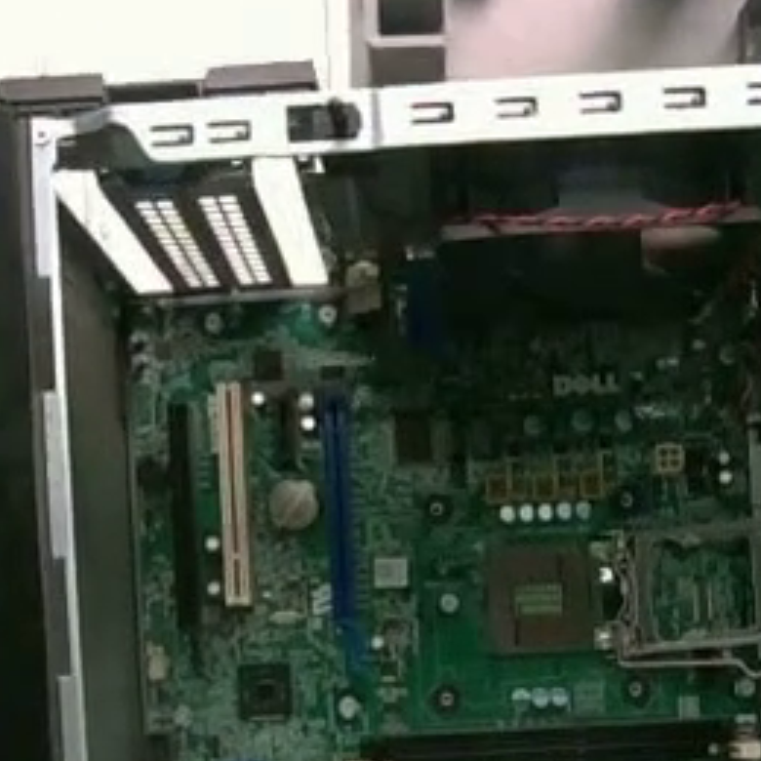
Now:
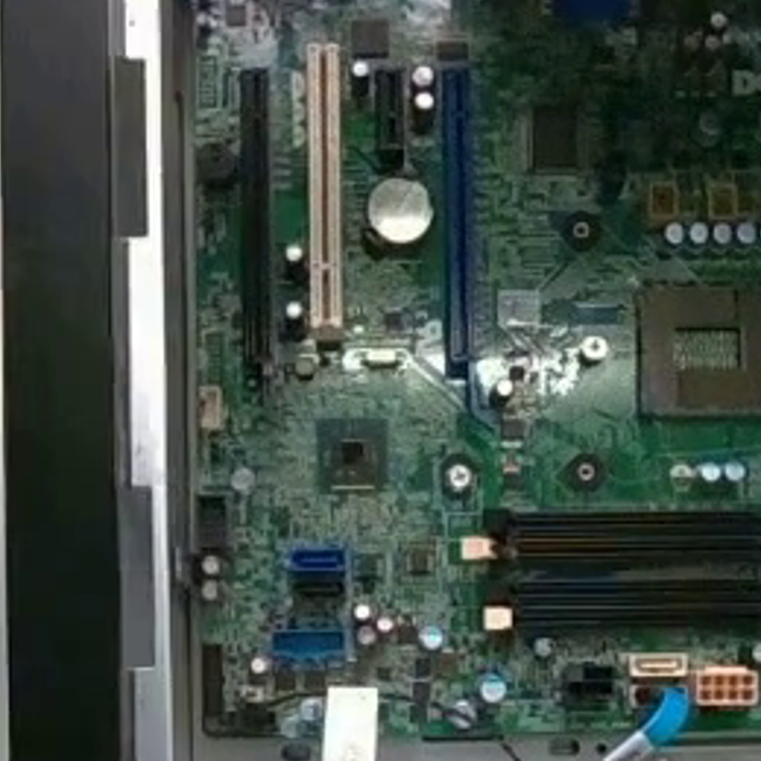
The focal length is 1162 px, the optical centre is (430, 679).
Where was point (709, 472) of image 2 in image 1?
[541, 696]
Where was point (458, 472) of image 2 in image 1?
[347, 703]
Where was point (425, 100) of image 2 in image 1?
[308, 422]
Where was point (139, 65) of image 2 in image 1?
[59, 564]
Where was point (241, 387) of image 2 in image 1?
[178, 643]
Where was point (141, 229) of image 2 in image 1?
[66, 671]
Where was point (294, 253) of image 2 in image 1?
[212, 543]
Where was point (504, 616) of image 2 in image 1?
out of view
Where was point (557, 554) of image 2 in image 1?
out of view
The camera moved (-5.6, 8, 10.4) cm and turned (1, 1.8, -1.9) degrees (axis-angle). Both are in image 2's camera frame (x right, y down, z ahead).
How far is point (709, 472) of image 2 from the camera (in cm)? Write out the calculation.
Same point in image 1: (541, 696)
Lens distortion: small
Corrected for the turn = (541, 696) rotated by (-1, -1.8, 1.9) degrees = (503, 719)
Shift in y = 719 - 472 = 247 px
Pixels from centre = 719 - 679 = 40 px
Depth = (focal length * move down - pixels from centre * move ahead) / shift = (1162 * 8 - 40 * 10.4) / 247 = (9296 - 416) / 247 = 8880 / 247 = 36.0 cm
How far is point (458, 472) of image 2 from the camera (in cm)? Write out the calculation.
Same point in image 1: (347, 703)
Lens distortion: small
Corrected for the turn = (347, 703) rotated by (-1, -1.8, 1.9) degrees = (309, 720)
Shift in y = 720 - 472 = 248 px
Pixels from centre = 720 - 679 = 41 px
Depth = (focal length * move down - pixels from centre * move ahead) / shift = (1162 * 8 - 41 * 10.4) / 248 = (9296 - 426.4) / 248 = 8869.6 / 248 = 35.8 cm
